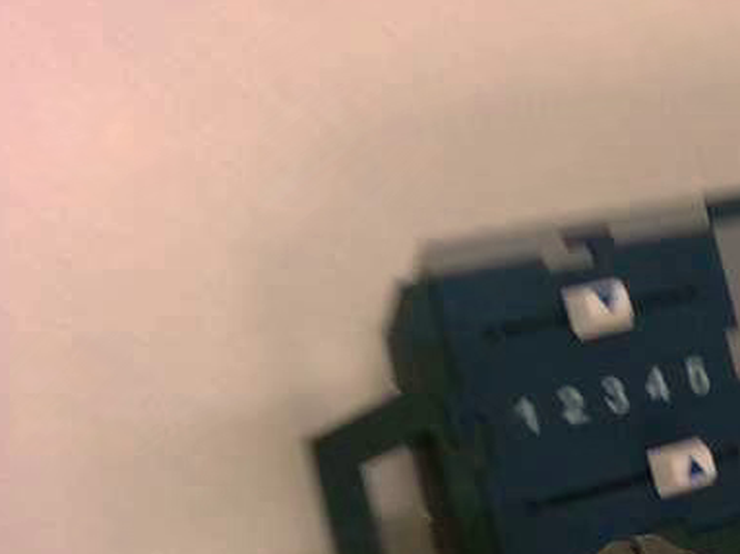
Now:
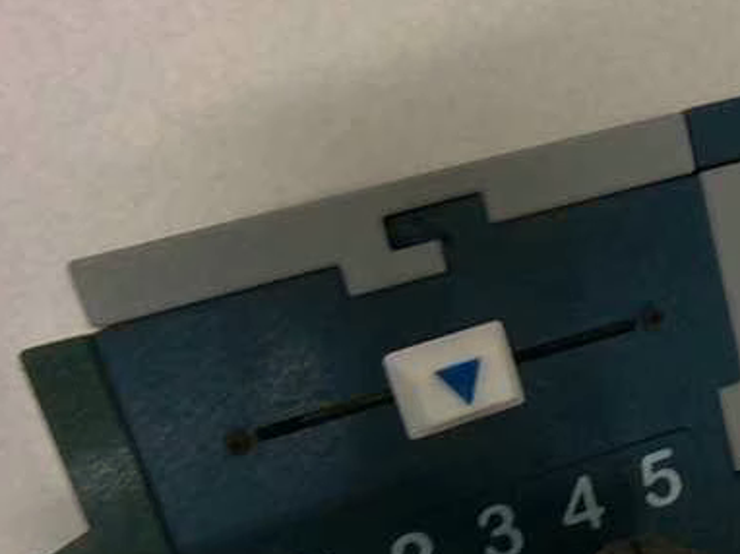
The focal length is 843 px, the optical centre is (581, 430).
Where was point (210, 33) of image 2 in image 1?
[429, 179]
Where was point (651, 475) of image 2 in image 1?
[692, 370]
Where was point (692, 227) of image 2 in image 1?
[710, 251]
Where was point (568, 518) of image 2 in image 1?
[651, 393]
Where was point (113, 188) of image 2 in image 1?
[368, 258]
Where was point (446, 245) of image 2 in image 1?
[593, 254]
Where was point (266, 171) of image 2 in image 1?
hidden
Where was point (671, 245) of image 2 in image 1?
[699, 259]
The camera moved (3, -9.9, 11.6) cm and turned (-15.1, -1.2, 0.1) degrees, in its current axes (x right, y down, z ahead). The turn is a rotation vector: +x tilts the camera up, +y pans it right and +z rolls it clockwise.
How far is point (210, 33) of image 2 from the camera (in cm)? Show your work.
Same point in image 1: (429, 179)
Lens distortion: small
Corrected for the turn = (429, 179) rotated by (15.1, 1.2, -0.1) degrees = (429, -88)
Disparity in x = 429 - 210 = 219 px
Pixels from centre = 429 - 581 = -152 px
Depth = (focal length · move right - pixels from centre · move ahead) / disparity = (843 · 3 - (-152) · 11.6) / 219 = (2529 - (-1763.2)) / 219 = 4292.2 / 219 = 19.6 cm
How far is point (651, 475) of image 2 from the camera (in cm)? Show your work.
Same point in image 1: (692, 370)
Lens distortion: small
Corrected for the turn = (692, 370) rotated by (15.1, 1.2, -0.1) degrees = (717, 136)
Disparity in y = 136 - 475 = -339 px
Pixels from centre = 136 - 430 = -294 px
Depth = (focal length · move down - pixels from centre · move ahead) / disparity = (843 · (-9.9) - (-294) · 11.6) / (-339) = (-8345.7 - (-3410.4)) / (-339) = -4935.3 / (-339) = 14.6 cm
